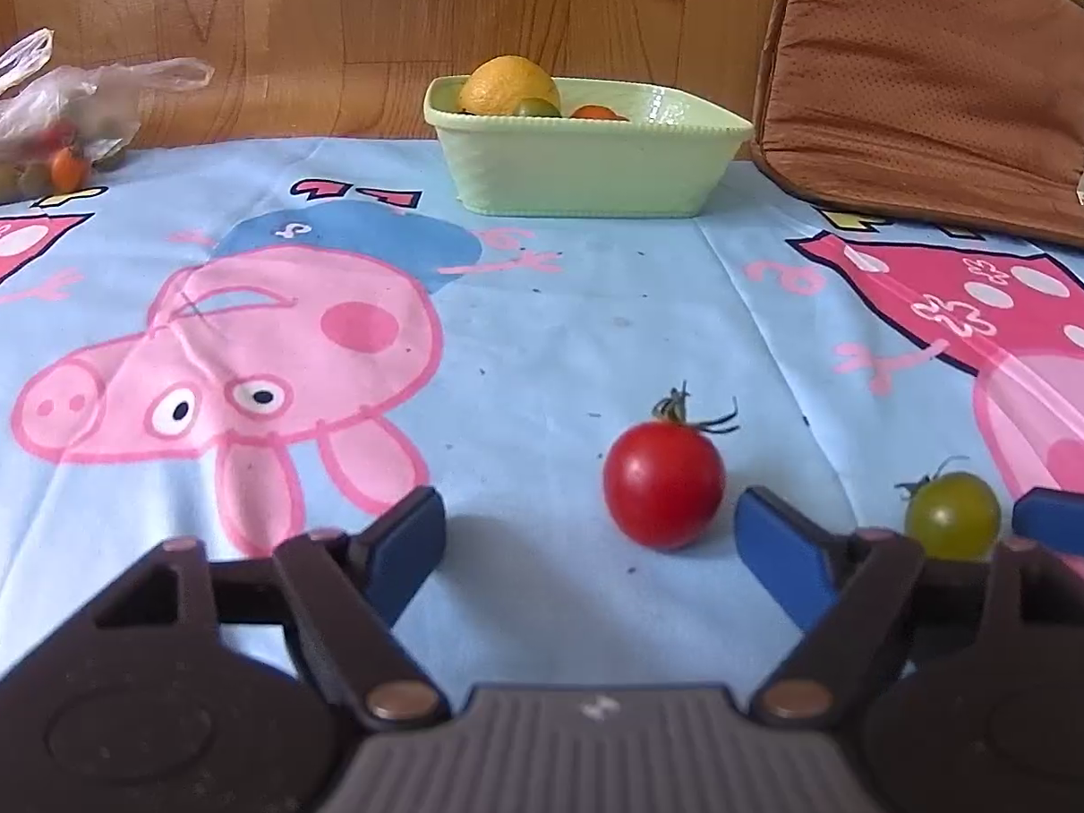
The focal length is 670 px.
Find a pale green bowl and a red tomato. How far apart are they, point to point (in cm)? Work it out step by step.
Pale green bowl: at (654, 164), depth ≈ 31.8 cm
Red tomato: at (664, 479), depth ≈ 14.7 cm
Difference across the image ≈ 11.9 cm
Depth difference = 31.8 − 14.7 = 17.1 cm
Total distance = √(difference across the image² + depth difference²) = √(11.9² + 17.1²) = 20.8 cm
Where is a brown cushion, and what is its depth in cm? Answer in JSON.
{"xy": [933, 79], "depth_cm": 48.3}
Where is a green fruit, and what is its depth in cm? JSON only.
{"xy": [952, 511], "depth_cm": 14.9}
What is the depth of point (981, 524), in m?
0.147
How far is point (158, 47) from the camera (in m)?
0.430
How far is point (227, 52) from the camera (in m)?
0.444
